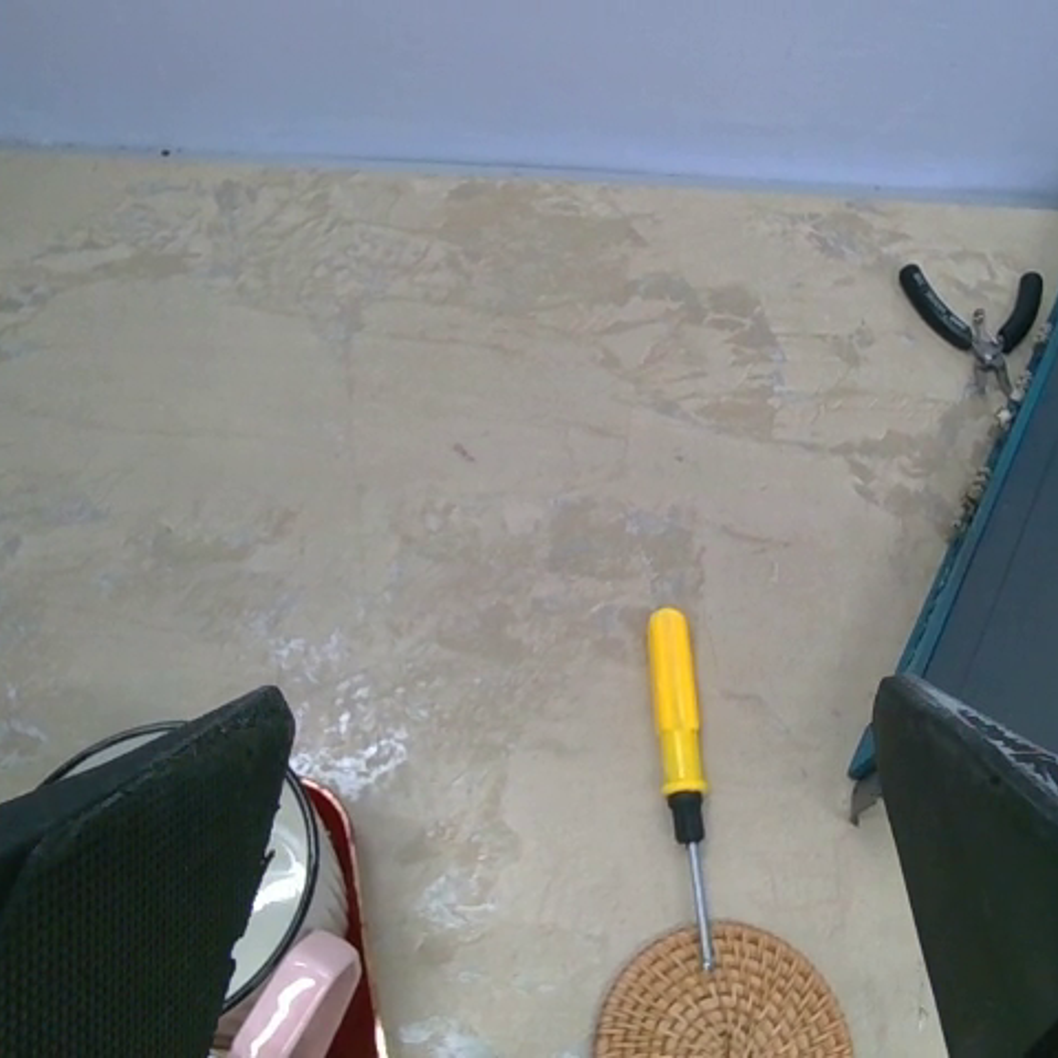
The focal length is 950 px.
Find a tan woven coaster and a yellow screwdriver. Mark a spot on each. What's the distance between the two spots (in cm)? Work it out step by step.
Tan woven coaster: at (757, 1008), depth ≈ 35.5 cm
Yellow screwdriver: at (673, 655), depth ≈ 40.5 cm
Difference across the image ≈ 13.0 cm
Depth difference = 40.5 − 35.5 = 5.0 cm
Total distance = √(difference across the image² + depth difference²) = √(13.0² + 5.0²) = 13.9 cm
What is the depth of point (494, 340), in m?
0.490
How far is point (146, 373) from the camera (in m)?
0.457
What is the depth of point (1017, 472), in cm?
43.6
